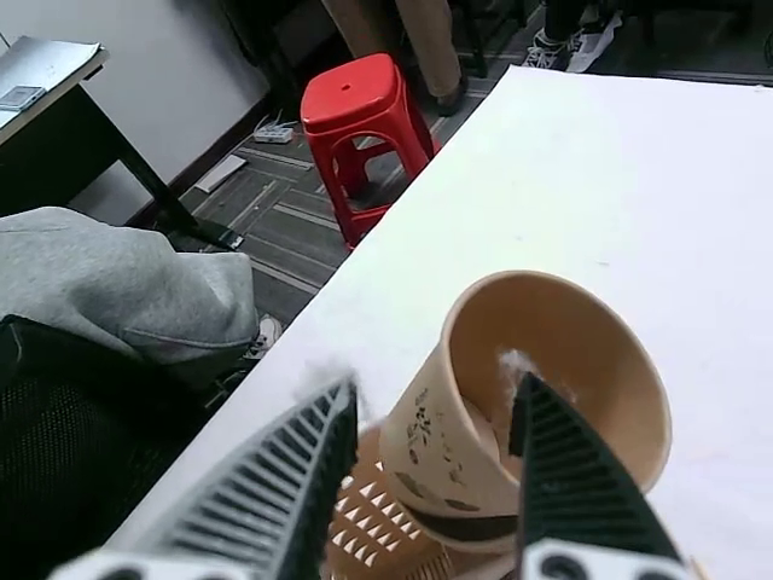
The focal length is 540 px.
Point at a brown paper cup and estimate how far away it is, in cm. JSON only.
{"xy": [509, 301], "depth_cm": 18.8}
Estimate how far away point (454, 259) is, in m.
0.51
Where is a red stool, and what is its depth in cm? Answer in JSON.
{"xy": [358, 99], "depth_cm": 130.1}
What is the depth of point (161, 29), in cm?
190.7
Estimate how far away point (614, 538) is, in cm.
8.2
